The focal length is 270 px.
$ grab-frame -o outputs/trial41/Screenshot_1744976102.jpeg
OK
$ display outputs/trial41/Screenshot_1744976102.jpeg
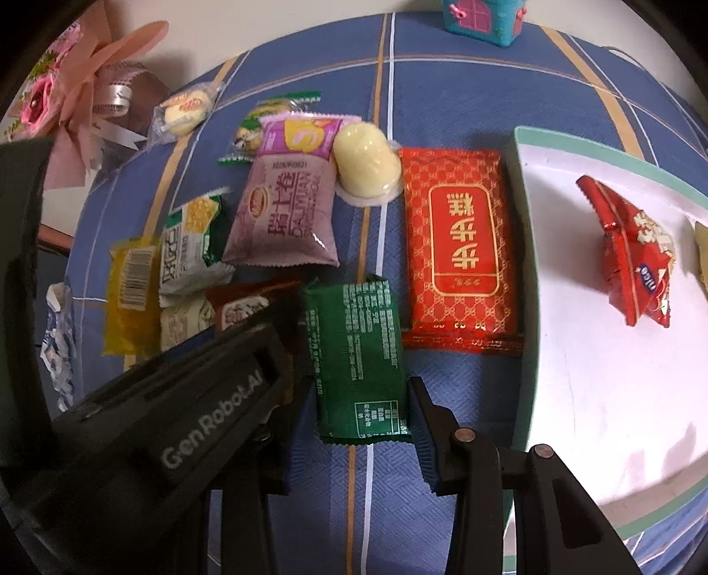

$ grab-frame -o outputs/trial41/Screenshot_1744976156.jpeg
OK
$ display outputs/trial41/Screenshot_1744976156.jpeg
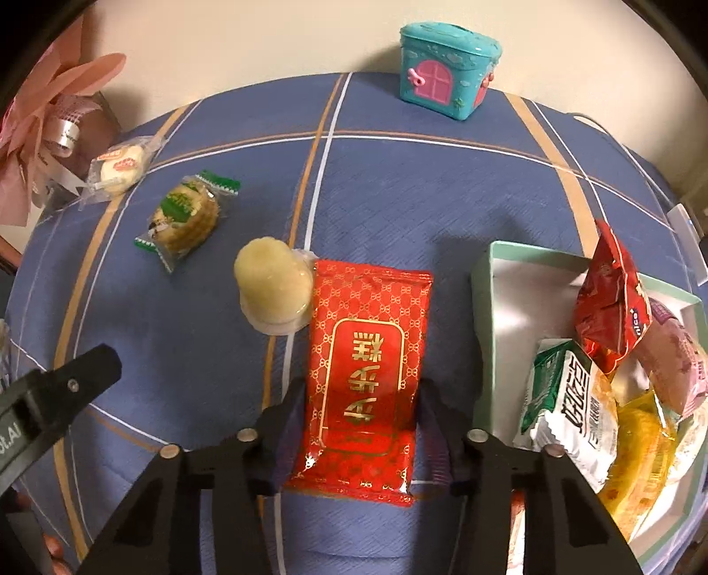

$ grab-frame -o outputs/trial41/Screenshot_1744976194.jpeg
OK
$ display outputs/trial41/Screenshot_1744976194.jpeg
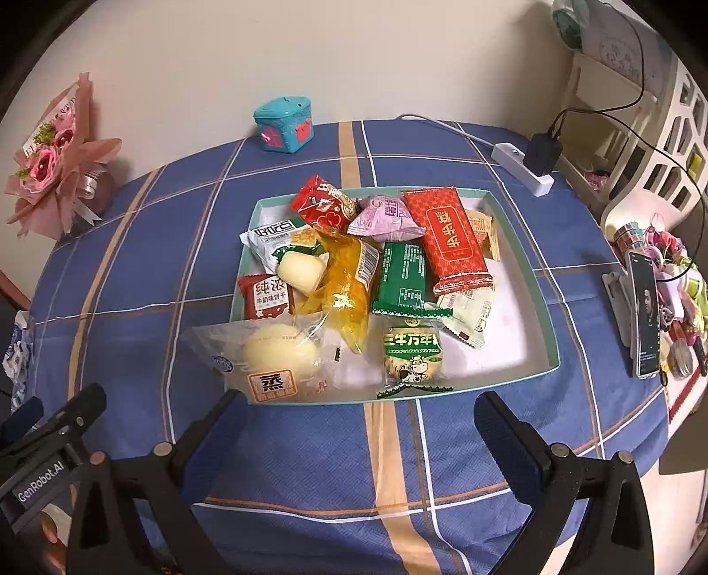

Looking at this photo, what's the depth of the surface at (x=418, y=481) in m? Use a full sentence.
The surface at (x=418, y=481) has a depth from the camera of 0.183 m.

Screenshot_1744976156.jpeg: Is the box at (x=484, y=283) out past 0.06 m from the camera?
yes

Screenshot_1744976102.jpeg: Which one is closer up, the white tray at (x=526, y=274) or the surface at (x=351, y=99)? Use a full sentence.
Between the white tray at (x=526, y=274) and the surface at (x=351, y=99), the one that comes first in depth is the white tray at (x=526, y=274).

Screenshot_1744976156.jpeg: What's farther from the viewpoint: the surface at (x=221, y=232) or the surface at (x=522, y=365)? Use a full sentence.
When the surface at (x=221, y=232) and the surface at (x=522, y=365) are compared by camera distance, the farther is the surface at (x=221, y=232).

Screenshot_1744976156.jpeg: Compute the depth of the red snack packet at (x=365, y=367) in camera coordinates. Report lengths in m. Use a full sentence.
The distance from the camera to the red snack packet at (x=365, y=367) is 0.115 m.

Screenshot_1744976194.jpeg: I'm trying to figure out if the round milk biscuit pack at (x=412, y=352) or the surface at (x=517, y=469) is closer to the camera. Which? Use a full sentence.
Of the round milk biscuit pack at (x=412, y=352) and the surface at (x=517, y=469), the shallower in depth is the surface at (x=517, y=469).

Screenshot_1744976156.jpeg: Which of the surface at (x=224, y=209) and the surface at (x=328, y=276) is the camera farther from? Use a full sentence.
Of the two, the surface at (x=224, y=209) and the surface at (x=328, y=276), the farther is the surface at (x=224, y=209).

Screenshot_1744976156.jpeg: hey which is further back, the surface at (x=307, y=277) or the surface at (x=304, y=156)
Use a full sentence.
Seen from the camera, of the surface at (x=307, y=277) and the surface at (x=304, y=156) the further one is the surface at (x=304, y=156).

